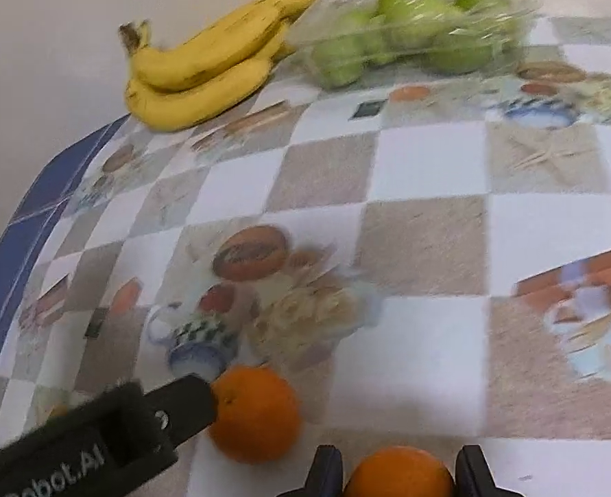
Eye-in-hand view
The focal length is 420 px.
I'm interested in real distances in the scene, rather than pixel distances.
distance from pixel (529,314) to pixel (151,261)? Round it. Say it as you would aloud. Answer: twenty-four centimetres
What's the range from the camera to pixel (121,373)? Round it. Say it as you would aloud. Answer: twenty-four centimetres
What's the distance to pixel (529,314) from the camera position? Round it. Say it as you would aloud. Answer: fifteen centimetres
